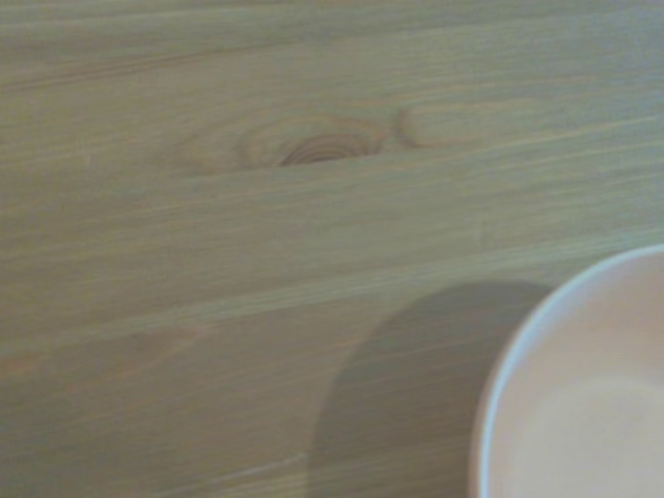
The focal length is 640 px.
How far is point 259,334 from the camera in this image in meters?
0.191

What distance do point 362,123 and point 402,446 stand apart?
107 mm

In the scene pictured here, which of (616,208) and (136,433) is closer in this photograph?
(136,433)

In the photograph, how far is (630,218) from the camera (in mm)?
221

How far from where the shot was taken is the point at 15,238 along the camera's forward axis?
0.191m

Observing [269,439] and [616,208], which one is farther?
[616,208]

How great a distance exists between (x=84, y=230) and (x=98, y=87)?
1.99 inches

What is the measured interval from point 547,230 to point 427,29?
0.086m

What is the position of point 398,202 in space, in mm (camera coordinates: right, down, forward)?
(23, -16, 212)

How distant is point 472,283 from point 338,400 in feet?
0.189

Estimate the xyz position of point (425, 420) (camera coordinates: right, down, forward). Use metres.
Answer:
(0.028, 0.050, 0.188)

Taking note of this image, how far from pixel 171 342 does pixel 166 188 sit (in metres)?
0.050

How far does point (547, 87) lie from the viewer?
9.26 inches

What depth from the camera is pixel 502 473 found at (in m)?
0.180

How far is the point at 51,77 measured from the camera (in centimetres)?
21.0

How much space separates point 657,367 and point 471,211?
73 mm

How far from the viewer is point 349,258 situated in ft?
0.665

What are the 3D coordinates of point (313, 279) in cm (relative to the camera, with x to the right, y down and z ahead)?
(-0.5, 0.9, 19.9)

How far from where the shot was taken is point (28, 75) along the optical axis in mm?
209

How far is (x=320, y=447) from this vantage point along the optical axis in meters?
0.182
